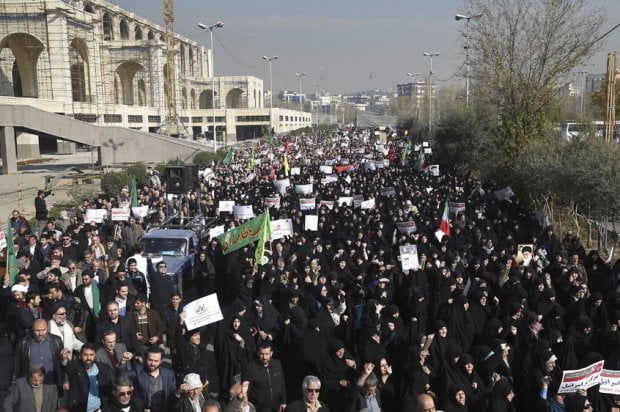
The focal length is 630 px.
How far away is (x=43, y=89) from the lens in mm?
50531

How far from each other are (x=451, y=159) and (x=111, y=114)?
37.1 meters

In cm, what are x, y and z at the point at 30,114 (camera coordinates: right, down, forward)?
(-1609, -527, 3631)

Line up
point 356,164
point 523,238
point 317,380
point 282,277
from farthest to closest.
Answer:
point 356,164
point 523,238
point 282,277
point 317,380

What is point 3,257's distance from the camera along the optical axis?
11500 mm

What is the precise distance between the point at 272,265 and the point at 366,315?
10.9 feet

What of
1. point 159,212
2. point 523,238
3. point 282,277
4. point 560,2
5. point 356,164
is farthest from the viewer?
point 356,164

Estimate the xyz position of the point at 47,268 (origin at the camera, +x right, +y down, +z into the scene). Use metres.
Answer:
(-4.18, 0.99, 10.04)

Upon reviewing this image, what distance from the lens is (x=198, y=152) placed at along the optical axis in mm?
39906

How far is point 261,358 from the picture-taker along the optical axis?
611 centimetres

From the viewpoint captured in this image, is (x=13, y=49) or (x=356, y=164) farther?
(x=13, y=49)

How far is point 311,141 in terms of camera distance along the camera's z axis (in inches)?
2522

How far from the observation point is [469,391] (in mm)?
5977

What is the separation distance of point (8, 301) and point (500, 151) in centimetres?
2149

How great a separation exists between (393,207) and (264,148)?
90.4ft

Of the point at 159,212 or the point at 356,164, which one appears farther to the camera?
the point at 356,164

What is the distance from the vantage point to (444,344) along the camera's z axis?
21.9 ft

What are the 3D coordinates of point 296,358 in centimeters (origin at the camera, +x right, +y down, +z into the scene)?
(-15, 173, 717)

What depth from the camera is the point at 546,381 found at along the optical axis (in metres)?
5.93

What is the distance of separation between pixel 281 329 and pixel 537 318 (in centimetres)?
308

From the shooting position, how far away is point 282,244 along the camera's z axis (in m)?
12.9

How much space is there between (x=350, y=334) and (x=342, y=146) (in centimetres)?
4463
